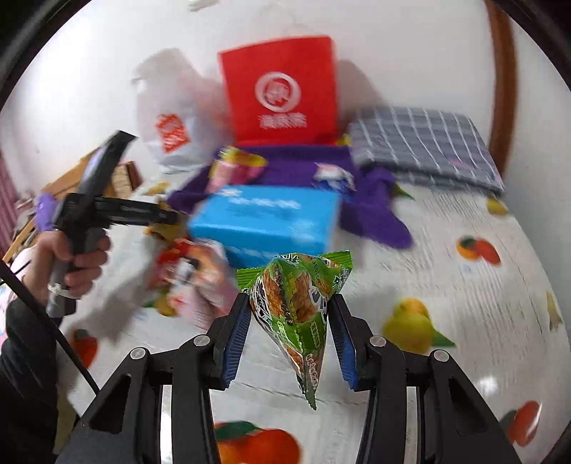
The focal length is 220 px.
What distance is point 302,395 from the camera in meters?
0.139

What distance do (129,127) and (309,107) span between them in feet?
2.275

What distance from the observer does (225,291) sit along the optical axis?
179mm

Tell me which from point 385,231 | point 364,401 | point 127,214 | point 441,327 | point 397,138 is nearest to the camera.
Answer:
point 364,401

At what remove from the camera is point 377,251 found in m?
0.239

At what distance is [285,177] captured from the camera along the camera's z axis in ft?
1.249

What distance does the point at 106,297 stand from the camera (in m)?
0.220

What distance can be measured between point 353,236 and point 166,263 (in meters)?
0.225

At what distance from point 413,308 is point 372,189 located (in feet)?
0.606

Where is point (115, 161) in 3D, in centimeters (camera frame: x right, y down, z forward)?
(-19.0, -8.8, 17.0)

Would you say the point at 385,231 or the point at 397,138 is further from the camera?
the point at 397,138

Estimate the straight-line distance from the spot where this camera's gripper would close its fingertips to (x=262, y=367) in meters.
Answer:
0.075

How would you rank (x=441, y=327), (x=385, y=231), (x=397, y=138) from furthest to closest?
(x=397, y=138) → (x=385, y=231) → (x=441, y=327)

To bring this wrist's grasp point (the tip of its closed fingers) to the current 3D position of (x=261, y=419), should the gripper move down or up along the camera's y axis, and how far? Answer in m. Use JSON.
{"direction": "down", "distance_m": 0.098}

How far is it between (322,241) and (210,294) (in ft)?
0.336

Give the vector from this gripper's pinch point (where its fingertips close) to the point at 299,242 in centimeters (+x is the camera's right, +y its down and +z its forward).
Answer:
(0.7, -3.7, 6.2)

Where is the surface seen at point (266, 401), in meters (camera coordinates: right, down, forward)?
(-0.018, 0.122, 0.137)

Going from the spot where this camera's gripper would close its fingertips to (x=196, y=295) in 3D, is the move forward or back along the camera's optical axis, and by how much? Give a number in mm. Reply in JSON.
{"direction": "forward", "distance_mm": 33}

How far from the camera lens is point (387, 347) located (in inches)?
2.75

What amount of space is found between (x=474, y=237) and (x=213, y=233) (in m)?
0.343

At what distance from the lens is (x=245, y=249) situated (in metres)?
0.219

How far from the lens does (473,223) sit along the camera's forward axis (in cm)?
25.3

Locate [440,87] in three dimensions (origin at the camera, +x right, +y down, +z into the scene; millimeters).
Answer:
(371, -384, 341)

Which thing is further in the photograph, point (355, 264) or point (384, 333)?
point (355, 264)

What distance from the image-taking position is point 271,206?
0.725ft

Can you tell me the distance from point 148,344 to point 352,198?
0.322 m

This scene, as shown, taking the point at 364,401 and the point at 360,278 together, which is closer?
the point at 364,401
